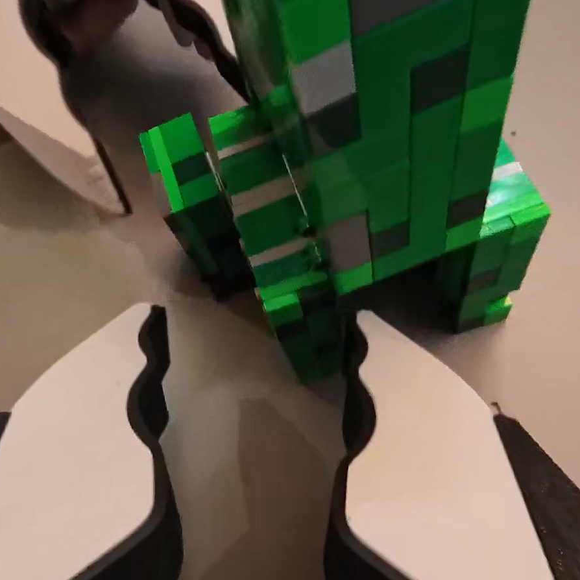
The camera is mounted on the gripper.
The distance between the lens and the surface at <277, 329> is 12 centimetres.
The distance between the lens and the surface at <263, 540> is 14 centimetres.
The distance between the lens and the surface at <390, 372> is 10 centimetres.
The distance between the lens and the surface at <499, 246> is 12 centimetres.
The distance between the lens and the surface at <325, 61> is 7 centimetres.
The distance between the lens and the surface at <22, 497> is 7 centimetres.
